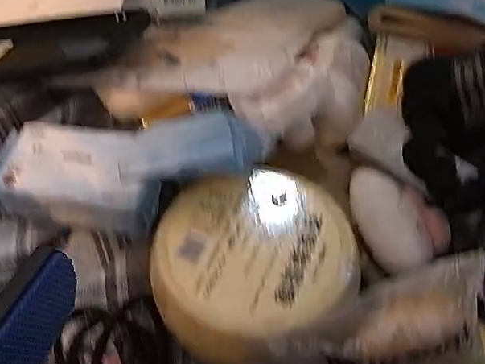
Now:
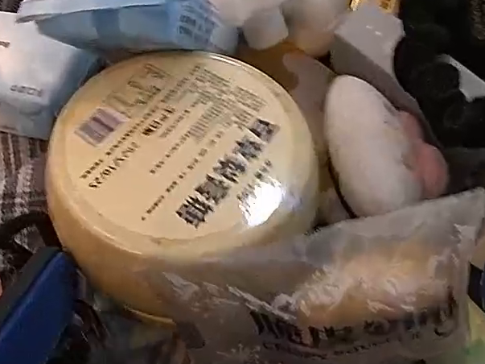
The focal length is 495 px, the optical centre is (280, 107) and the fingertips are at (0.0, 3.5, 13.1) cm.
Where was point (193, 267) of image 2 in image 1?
[284, 335]
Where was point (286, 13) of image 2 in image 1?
[314, 119]
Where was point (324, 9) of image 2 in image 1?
[344, 112]
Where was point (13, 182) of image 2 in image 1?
[111, 273]
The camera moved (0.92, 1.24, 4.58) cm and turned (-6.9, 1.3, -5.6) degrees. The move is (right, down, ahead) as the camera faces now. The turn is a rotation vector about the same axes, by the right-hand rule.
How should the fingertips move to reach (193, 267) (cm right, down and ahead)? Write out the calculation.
In image 1: (284, 335)
Lens distortion: large, but it has little effect on this depth
Without the rotation = (284, 335) rotated by (6.9, -1.3, 5.6) degrees = (254, 265)
Parallax in x = 254 - 193 = 61 px
Pixels from centre = 254 - 280 = -26 px
Depth = (focal length × move right - pixels from centre × move ahead) / parallax = (495 × 0.92 - (-26) × 4.58) / 61 = (455.4 - (-119.08)) / 61 = 574.48 / 61 = 9.4 cm
Right of the camera ≈ -1.7 cm
Down from the camera ≈ 3.2 cm
From the fingertips = (right, down, depth) - fingertips = (-1.7, 3.2, 9.4) - (0.0, 3.5, 13.1) = (-1.7, -0.3, -3.7) cm
Between the fingers? maybe
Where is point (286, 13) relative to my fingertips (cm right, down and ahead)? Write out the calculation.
In image 1: (314, 119)
Lens distortion: small
Without the rotation = (314, 119) rotated by (6.9, -1.3, 5.6) degrees = (304, 62)
Parallax in y = 62 - 13 = 49 px
Pixels from centre = 62 - 107 = -45 px
Depth = (focal length × move down - pixels from centre × move ahead) / parallax = (495 × 1.24 - (-45) × 4.58) / 49 = (613.8 - (-206.1)) / 49 = 819.9 / 49 = 16.7 cm
Right of the camera = (x - centre x) × depth / focal length = (286 - 280) × 16.7 / 495 = 0.2 cm
Down from the camera = (y - centre y) × depth / focal length = (13 - 107) × 16.7 / 495 = -3.2 cm
From the fingertips = (right, down, depth) - fingertips = (0.2, -3.2, 16.7) - (0.0, 3.5, 13.1) = (0.2, -6.7, 3.6) cm
Between the fingers? no
